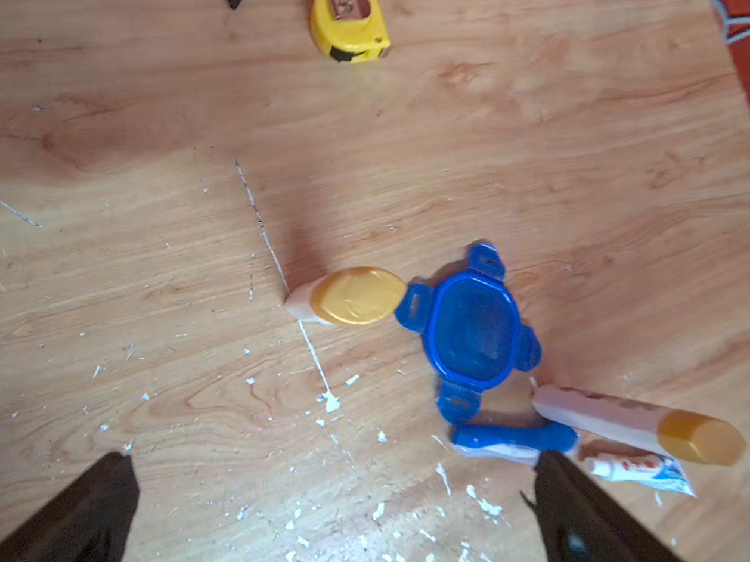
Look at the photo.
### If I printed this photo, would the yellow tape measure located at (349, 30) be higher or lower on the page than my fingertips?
higher

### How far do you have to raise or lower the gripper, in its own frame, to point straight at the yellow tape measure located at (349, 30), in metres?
0.086 metres up

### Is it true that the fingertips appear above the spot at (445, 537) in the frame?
yes

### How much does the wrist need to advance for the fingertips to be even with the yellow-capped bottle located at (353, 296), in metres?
0.084 metres

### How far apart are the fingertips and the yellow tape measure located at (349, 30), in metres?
0.292 metres

